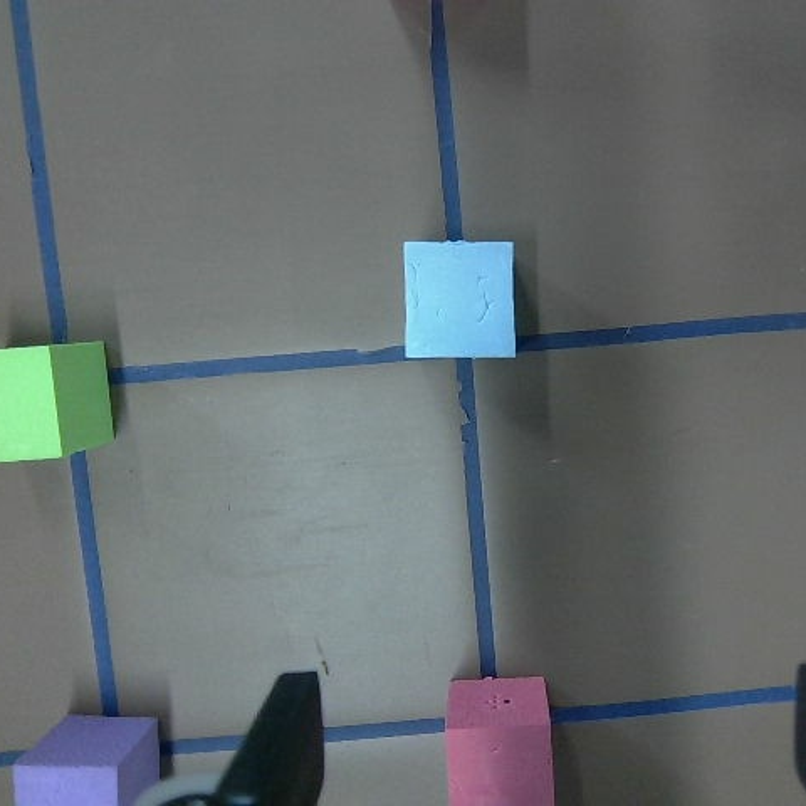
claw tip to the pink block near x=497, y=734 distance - 30.5 centimetres
